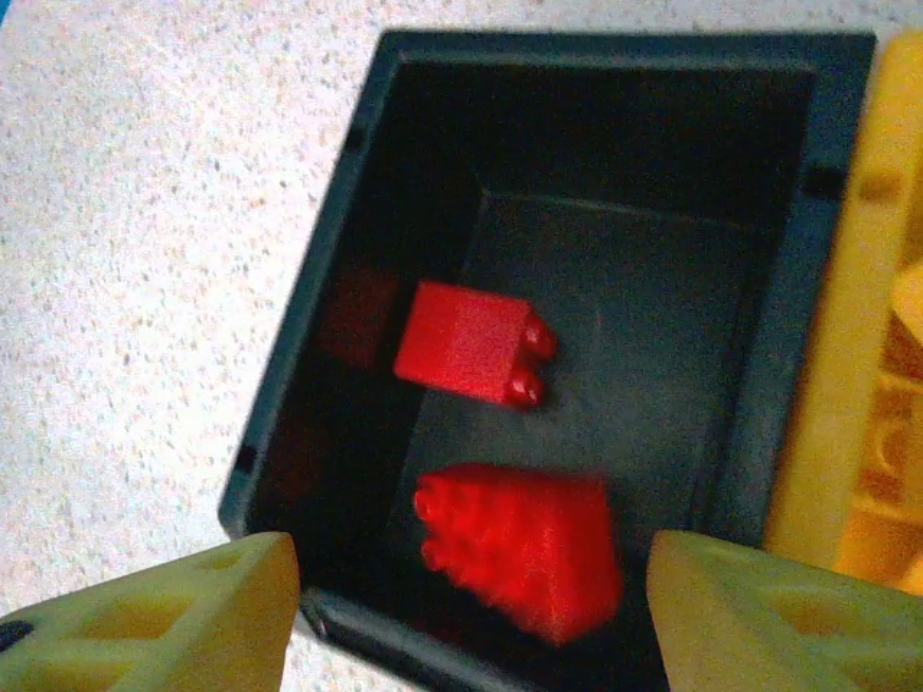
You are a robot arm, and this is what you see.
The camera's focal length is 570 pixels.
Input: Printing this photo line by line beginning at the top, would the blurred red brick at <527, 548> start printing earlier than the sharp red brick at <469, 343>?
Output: No
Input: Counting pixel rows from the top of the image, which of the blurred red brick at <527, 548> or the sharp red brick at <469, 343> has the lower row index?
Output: The sharp red brick
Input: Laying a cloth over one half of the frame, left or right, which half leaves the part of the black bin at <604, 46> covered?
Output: Right
